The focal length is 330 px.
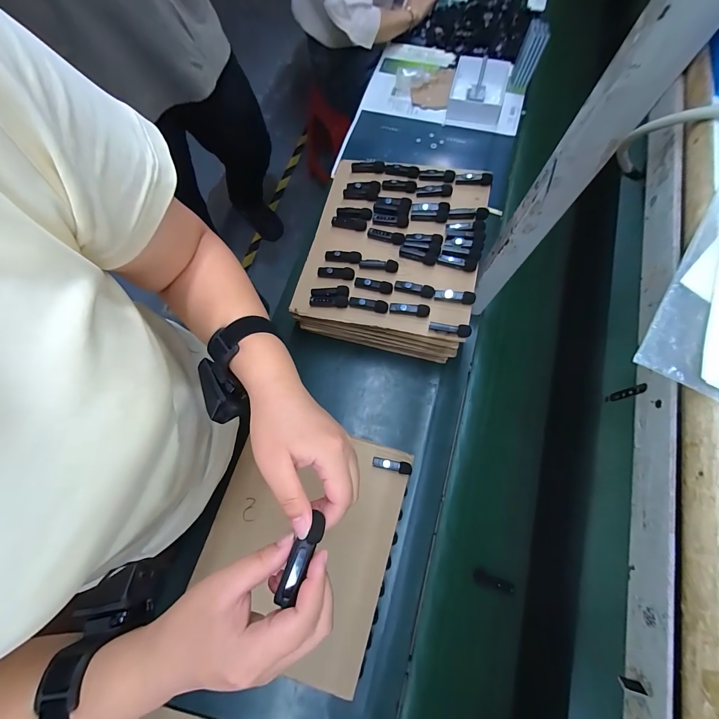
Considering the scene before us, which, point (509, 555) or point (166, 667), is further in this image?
point (509, 555)

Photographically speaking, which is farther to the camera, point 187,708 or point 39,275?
point 187,708

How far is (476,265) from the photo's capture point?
541mm

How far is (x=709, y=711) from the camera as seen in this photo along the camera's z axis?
0.414 feet

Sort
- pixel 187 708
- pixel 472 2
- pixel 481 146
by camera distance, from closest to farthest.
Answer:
pixel 187 708 → pixel 481 146 → pixel 472 2

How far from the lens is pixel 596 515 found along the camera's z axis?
61.6cm

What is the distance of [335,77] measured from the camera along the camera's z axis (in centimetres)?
104.8

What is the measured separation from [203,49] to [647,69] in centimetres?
83.5

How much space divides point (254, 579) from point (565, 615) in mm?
604

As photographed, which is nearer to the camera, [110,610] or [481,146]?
[110,610]

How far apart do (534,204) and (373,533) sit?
51.3cm

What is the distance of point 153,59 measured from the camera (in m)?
0.618

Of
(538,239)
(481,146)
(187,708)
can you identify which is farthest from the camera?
(481,146)

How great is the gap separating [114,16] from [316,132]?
3.133 ft

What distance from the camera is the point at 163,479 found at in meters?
0.286

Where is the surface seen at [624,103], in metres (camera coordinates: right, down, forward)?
(0.219, -0.211, 0.270)

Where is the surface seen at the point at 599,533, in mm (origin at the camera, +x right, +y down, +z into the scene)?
(441, 320, 601)

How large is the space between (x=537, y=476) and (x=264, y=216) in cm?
155.3

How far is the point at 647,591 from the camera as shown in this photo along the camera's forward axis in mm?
166

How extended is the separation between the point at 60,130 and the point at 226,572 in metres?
0.278

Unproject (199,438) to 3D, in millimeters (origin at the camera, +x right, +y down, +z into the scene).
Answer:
(-188, 92, 383)

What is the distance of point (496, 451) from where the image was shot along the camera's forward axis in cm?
75.4

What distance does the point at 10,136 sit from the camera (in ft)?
0.479
